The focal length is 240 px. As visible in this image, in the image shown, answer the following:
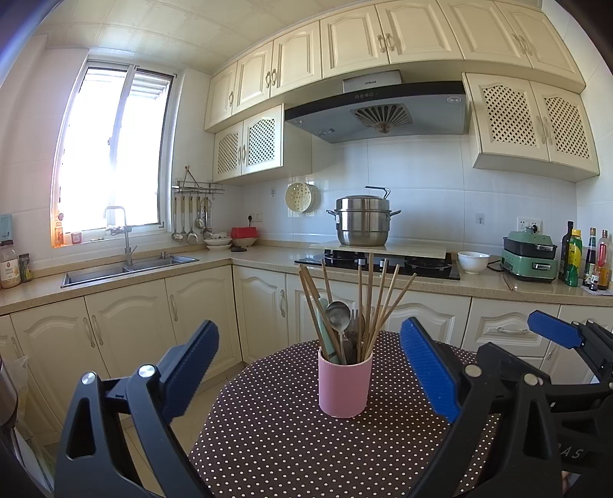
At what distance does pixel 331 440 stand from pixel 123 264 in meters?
1.487

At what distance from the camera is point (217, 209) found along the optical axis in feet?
5.998

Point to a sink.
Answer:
(124, 269)

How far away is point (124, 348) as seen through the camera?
76.5cm

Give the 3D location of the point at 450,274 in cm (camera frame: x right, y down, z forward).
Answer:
(58.0, 7.4, 83.7)

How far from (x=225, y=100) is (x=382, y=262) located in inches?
63.12

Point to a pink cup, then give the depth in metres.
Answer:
(346, 385), 0.295 metres

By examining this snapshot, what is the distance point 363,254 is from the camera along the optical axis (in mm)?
1104

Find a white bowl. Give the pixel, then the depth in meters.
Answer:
(473, 261), 0.794 meters

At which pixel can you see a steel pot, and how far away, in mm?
(362, 222), 1098 mm

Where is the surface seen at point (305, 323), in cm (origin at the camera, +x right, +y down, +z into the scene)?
(-1.3, 31.6, 109.3)

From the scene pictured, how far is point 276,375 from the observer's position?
1.381 ft

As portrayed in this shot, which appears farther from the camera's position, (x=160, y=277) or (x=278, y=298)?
(x=278, y=298)

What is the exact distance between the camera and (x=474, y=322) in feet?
2.202

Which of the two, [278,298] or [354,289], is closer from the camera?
[354,289]

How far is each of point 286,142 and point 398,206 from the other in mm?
797

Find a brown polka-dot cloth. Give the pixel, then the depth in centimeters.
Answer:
[291,441], 25.8 centimeters

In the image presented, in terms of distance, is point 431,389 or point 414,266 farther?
point 414,266

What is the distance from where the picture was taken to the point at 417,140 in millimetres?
1176

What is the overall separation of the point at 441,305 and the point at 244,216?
176.2 centimetres

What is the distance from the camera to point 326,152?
5.011 feet

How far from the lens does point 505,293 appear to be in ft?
1.943

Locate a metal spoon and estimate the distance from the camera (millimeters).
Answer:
(338, 315), 349 millimeters
